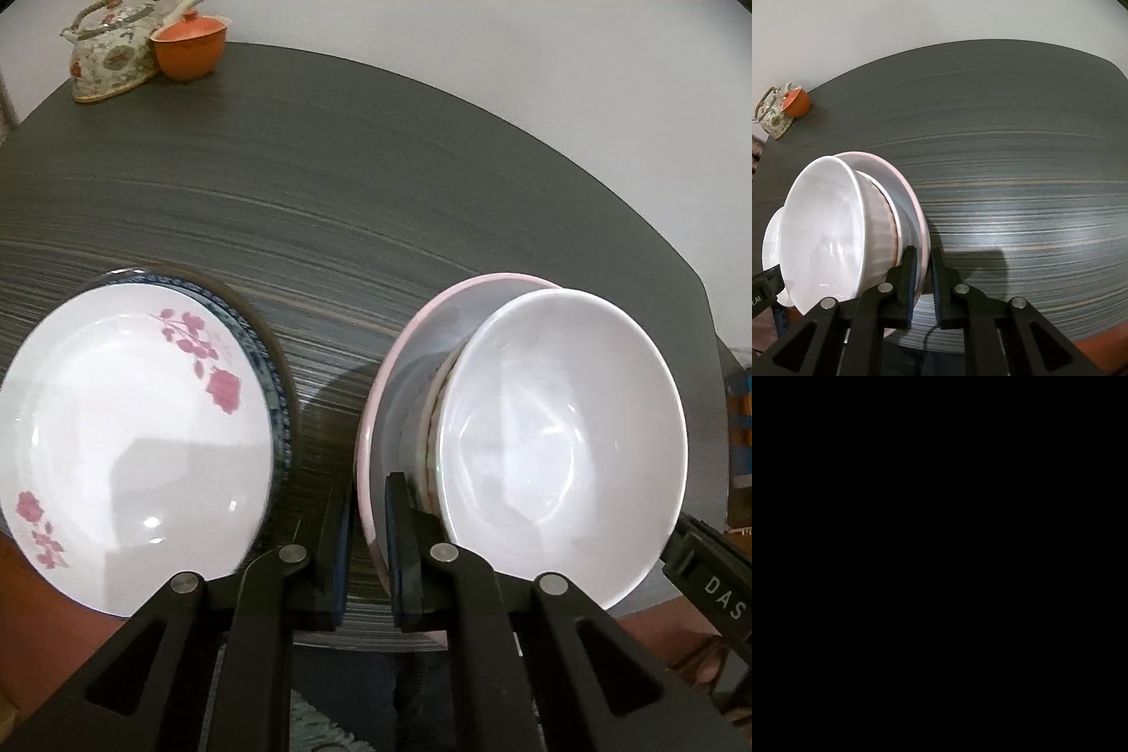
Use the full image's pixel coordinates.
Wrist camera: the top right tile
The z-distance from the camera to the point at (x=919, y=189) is 22.5 centimetres.
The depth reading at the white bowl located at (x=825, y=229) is 14.4 centimetres.
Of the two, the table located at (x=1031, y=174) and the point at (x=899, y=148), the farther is the point at (x=899, y=148).
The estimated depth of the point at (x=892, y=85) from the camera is 32.7 centimetres.
